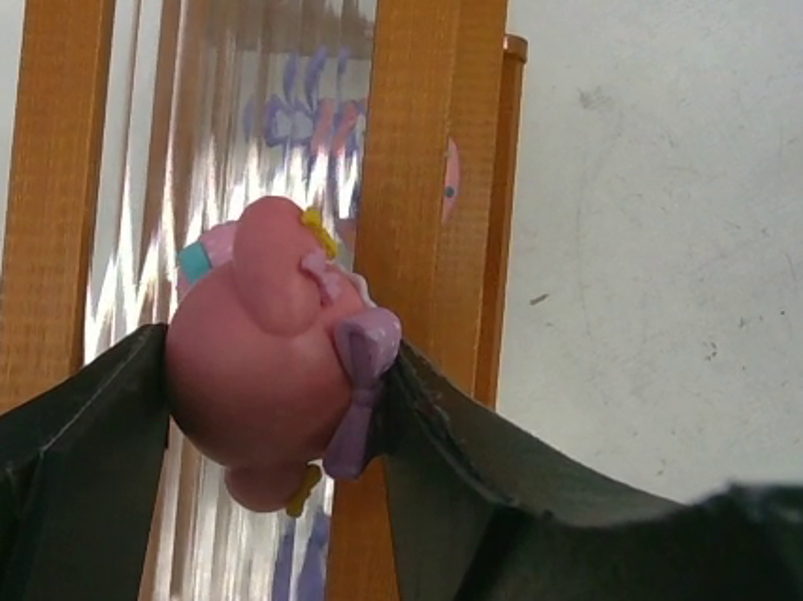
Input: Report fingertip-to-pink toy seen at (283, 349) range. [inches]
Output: 0.9 inches
